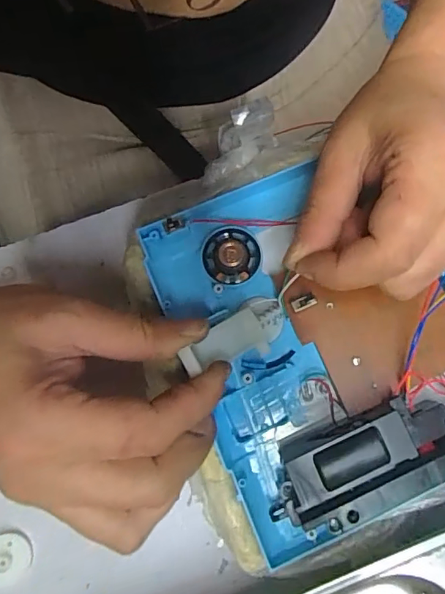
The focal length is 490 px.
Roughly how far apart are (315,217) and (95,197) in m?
0.22

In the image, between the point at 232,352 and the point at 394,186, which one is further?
the point at 232,352

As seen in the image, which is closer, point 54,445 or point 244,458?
point 54,445

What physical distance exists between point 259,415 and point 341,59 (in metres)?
0.30

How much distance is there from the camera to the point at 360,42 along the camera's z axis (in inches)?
14.87

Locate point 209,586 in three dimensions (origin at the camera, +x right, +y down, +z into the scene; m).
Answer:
(-0.005, 0.139, 0.255)

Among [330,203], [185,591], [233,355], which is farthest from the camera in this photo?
[185,591]

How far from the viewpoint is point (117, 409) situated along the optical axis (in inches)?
7.17

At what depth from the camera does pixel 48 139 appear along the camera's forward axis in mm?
371

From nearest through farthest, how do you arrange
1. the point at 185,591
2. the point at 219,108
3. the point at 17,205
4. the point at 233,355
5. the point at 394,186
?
the point at 394,186, the point at 233,355, the point at 185,591, the point at 219,108, the point at 17,205

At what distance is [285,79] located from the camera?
1.155 feet

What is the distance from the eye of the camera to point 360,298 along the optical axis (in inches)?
9.12

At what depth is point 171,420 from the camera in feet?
0.62

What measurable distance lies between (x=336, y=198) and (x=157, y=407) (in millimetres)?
108

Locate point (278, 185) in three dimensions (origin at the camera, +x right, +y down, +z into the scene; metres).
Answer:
(0.031, -0.060, 0.253)

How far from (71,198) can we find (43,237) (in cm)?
7.8

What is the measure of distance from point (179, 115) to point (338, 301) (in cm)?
19.5

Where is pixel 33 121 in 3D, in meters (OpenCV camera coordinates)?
(-0.139, -0.133, 0.367)

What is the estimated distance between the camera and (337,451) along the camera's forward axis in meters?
0.20

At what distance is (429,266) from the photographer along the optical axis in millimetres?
179

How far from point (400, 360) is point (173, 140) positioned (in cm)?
22.6

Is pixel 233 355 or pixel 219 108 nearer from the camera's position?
pixel 233 355

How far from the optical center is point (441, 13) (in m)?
0.21
